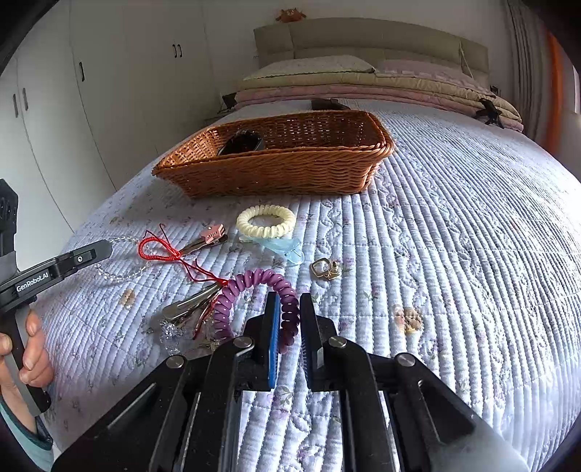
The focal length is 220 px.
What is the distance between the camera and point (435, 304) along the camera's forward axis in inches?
5.05

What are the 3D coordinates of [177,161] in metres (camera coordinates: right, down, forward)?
(-0.162, -0.116, 0.279)

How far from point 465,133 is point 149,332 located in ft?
2.627

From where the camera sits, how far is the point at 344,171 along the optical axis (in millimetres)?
203

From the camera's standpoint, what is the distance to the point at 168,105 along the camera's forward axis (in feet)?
3.884

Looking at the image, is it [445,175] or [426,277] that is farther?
[445,175]

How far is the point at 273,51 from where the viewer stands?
1235 millimetres

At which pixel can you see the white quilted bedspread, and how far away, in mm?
[454, 254], 157 mm

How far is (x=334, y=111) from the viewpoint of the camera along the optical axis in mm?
305

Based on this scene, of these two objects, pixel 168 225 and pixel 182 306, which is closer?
pixel 182 306

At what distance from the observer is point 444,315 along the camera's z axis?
0.120 metres

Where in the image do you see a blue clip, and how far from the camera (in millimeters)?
(281,247), 181 millimeters

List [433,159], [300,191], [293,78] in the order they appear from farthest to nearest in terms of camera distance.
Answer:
[293,78] → [433,159] → [300,191]

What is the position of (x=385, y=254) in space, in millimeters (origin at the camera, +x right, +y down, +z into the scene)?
(78, 10, 169)

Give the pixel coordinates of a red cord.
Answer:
(163, 252)

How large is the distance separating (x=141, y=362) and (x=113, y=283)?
0.370 ft

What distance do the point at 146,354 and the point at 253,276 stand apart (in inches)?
4.21

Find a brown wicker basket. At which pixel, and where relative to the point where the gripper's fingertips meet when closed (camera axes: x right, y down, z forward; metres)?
(283,171), offset (-0.007, -0.107, 0.086)

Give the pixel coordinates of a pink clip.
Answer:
(212, 234)

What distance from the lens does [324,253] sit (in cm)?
18.0

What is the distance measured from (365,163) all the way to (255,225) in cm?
12.1

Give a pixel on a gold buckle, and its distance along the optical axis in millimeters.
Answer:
(324,269), 169 millimeters

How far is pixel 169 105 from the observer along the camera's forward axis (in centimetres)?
119.4
